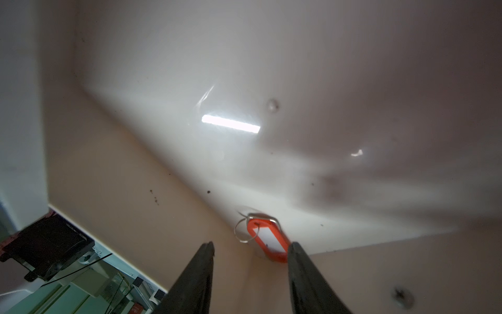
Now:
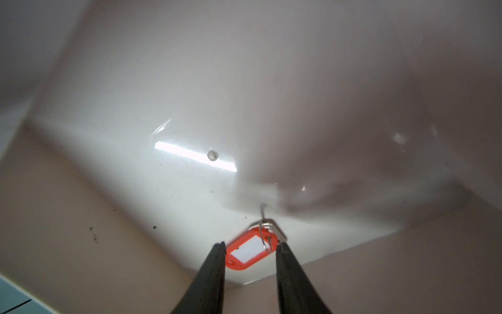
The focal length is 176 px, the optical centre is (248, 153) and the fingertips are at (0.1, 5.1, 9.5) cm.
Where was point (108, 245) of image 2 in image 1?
[168, 208]
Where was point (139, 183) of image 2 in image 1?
[190, 146]
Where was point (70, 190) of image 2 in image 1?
[129, 156]
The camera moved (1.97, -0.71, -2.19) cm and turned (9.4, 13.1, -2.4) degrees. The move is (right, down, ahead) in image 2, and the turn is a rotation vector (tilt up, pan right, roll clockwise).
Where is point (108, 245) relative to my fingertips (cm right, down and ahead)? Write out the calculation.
In image 1: (168, 208)
Lens distortion: small
Corrected for the turn = (168, 208) rotated by (-9.4, -13.1, 2.4) degrees = (100, 248)
Parallax in x = 100 − 108 = -8 px, too small to triangulate
Depth ≈ 11.7 cm
Right of the camera ≈ -9.3 cm
Down from the camera ≈ 5.7 cm
Offset = (right, down, depth) − fingertips = (-9.3, 5.7, 11.7) − (0.1, 5.1, 9.5) = (-9.4, 0.6, 2.2) cm
Would the fingertips close on that exact spot? no
